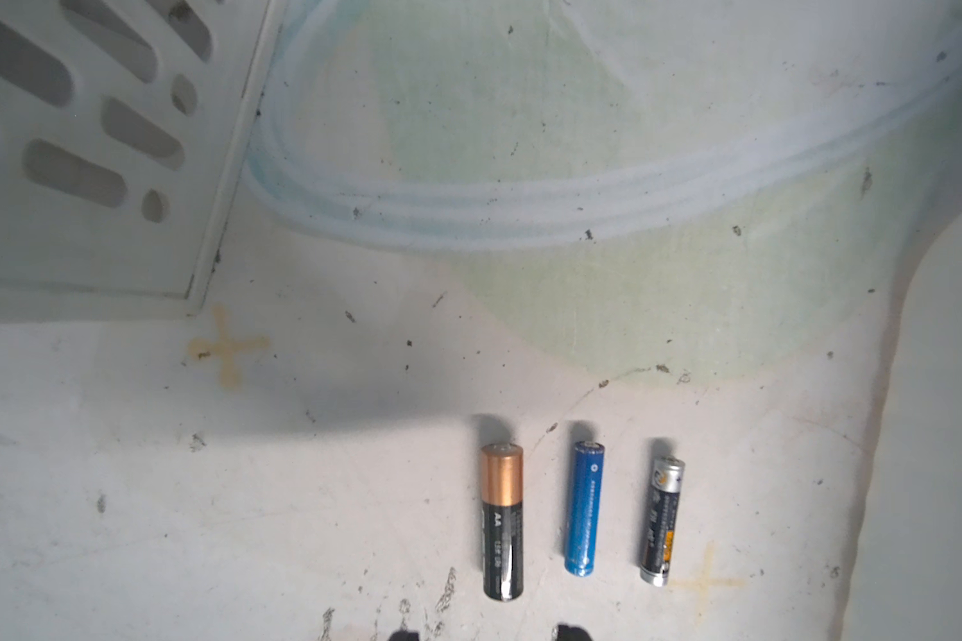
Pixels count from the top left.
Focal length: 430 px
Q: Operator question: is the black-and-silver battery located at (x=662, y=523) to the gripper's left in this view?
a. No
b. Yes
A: a
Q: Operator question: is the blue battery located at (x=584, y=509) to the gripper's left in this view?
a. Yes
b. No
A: b
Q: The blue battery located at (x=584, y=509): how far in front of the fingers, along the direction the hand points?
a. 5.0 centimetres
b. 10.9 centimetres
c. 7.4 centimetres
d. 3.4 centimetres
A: a
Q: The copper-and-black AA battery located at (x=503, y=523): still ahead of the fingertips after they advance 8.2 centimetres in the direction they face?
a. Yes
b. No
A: b
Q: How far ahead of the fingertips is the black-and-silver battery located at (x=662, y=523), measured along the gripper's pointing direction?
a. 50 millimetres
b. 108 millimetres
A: a
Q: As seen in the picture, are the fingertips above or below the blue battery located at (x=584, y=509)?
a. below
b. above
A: a
